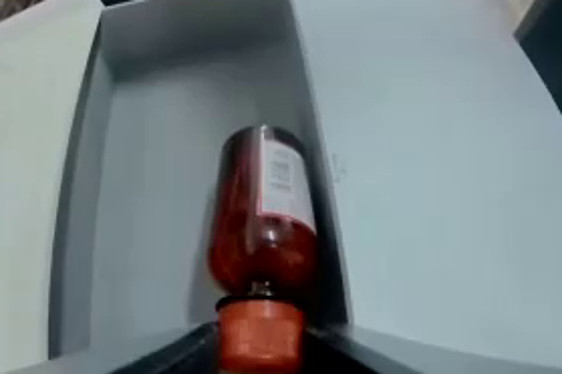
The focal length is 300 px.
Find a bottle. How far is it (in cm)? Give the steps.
Position in the image: (264, 220)
Endpoints: (210, 250), (315, 250)
Span in the image = 315 - 210 = 105 px
Real span: about 4.2 cm
Depth = focal length * real span / span in the image = 300 * 4.2 / 105 = 12.0 cm
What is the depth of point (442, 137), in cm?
17.6
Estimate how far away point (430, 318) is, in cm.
14.3
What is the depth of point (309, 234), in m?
0.121
